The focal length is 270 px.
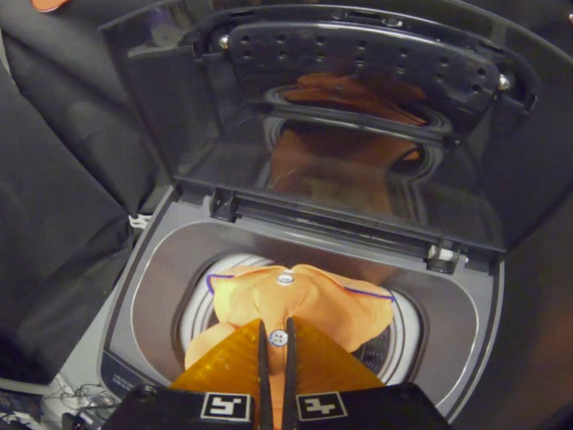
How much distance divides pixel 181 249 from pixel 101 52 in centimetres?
60.7

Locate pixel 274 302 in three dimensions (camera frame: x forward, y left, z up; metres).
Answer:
(0.148, 0.007, -0.058)

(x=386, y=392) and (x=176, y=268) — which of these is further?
(x=176, y=268)

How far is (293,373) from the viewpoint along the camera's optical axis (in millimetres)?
91

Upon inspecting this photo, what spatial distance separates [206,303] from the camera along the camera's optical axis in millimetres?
278

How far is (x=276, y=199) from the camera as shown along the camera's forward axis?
0.837ft

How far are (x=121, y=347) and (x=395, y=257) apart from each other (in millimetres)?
280

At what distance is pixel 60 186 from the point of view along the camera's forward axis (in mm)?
695

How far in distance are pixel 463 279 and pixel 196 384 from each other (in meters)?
0.234

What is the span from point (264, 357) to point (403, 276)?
0.545 feet

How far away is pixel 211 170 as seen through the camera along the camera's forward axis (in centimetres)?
25.1

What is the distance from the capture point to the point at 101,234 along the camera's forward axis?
970 millimetres

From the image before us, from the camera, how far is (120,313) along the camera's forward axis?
21.4 cm

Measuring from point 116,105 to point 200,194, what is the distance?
0.594 metres

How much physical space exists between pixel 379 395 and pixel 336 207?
193 millimetres

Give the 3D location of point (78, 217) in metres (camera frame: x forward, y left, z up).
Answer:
(0.827, 0.825, -0.012)

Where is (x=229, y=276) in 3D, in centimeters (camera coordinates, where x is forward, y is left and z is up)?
(18.4, 4.0, -5.0)

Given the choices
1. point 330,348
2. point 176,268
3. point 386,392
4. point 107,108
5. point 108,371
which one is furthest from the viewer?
point 107,108

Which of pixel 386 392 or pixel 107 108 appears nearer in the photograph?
pixel 386 392

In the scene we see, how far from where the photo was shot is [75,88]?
487 mm

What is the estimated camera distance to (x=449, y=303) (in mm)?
202

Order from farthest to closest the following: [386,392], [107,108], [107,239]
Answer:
[107,239] > [107,108] > [386,392]

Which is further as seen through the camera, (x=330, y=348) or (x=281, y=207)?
(x=281, y=207)
